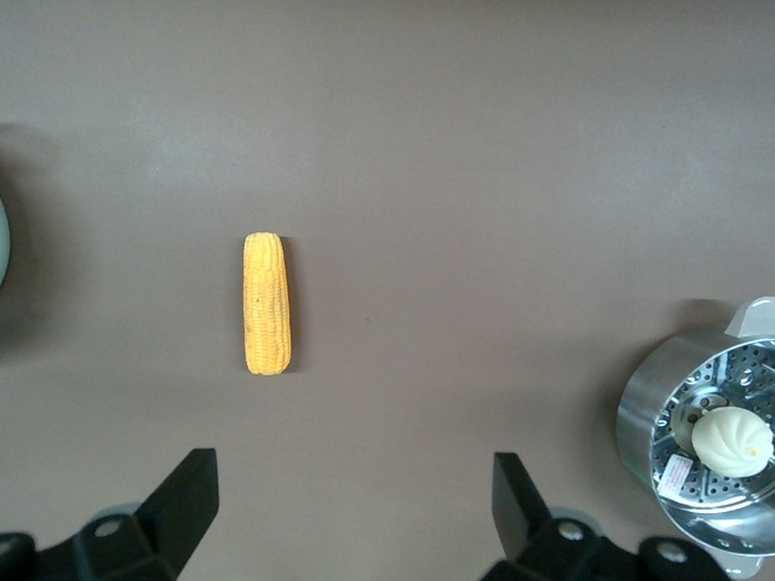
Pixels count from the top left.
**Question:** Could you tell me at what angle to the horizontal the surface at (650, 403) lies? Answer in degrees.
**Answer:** 88

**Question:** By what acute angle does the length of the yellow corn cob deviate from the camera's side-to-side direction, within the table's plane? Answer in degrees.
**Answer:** 90

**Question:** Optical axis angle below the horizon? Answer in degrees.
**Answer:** 83

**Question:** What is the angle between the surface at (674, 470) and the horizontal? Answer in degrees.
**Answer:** 6

